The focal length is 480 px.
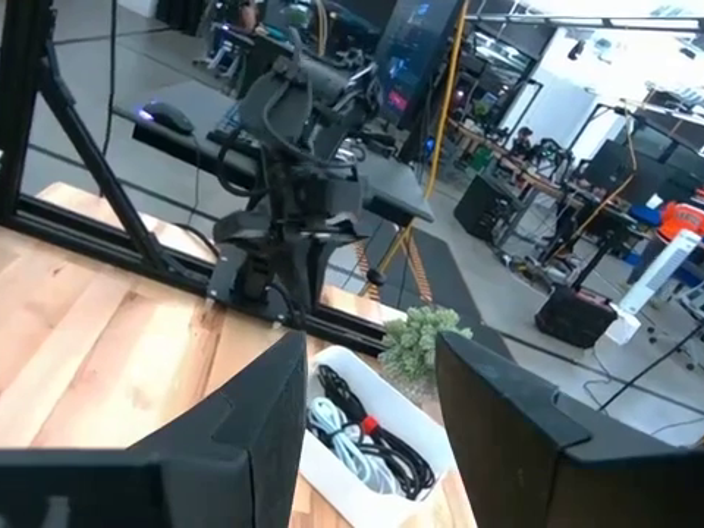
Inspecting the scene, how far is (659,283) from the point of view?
4.032 m

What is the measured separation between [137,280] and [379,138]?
97.7cm

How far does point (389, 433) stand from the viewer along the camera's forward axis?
1.845ft

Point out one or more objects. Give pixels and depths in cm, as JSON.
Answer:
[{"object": "tray", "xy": [371, 431], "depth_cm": 55.4}]

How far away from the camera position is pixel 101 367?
1.669ft

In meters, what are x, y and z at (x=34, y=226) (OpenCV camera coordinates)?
(-0.435, -0.051, 0.629)

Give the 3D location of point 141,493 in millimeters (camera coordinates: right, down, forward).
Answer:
(-15, 17, 33)

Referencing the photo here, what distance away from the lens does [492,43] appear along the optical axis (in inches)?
205.02

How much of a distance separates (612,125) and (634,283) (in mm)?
1731

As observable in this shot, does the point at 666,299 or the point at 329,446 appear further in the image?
the point at 666,299

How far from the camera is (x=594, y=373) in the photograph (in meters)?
3.409

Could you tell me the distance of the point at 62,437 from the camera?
1.382 ft

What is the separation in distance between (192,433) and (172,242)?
76.3cm

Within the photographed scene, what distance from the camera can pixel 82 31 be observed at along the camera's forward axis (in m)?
4.351

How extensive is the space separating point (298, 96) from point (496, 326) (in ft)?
10.149

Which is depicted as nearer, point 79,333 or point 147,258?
point 79,333

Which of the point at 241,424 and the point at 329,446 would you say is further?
the point at 329,446

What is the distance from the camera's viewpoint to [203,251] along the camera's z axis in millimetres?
789
